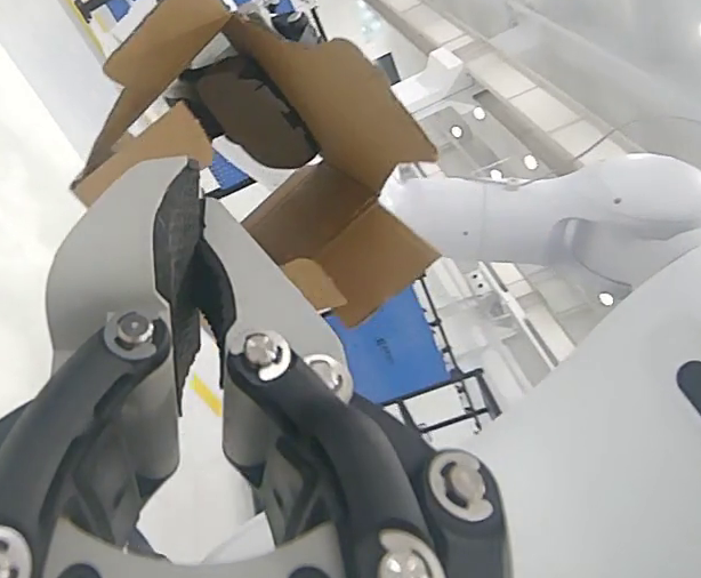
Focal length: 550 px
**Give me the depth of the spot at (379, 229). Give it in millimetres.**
200 mm

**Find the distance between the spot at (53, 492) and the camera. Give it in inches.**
2.6 in

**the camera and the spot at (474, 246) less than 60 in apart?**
Yes

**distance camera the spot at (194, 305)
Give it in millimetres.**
118 mm

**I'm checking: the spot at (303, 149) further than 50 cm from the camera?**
No

